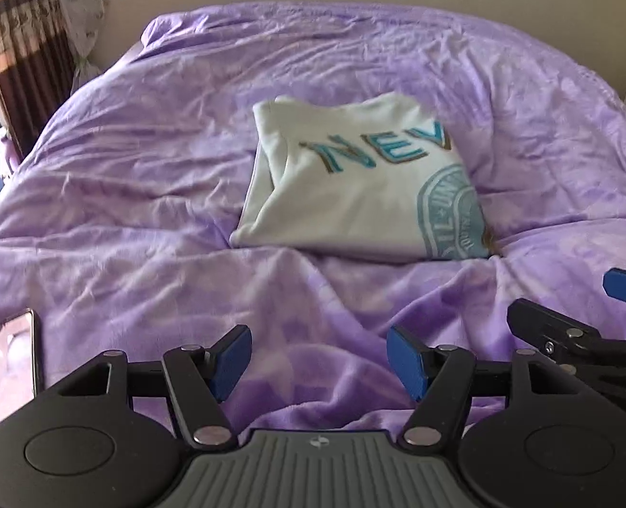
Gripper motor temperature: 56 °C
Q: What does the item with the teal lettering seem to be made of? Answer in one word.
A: Fabric
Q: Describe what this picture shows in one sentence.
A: A folded white garment with teal lettering lies on a rumpled purple cover, with black gripper parts with blue tips in the foreground and a phone at the left edge.
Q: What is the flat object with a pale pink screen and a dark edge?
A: It looks like a phone.
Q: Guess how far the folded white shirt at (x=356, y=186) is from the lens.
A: 34.1 centimeters
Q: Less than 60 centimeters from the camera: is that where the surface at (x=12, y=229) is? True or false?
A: true
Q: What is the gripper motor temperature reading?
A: The gripper motor temperature is 56 °C.
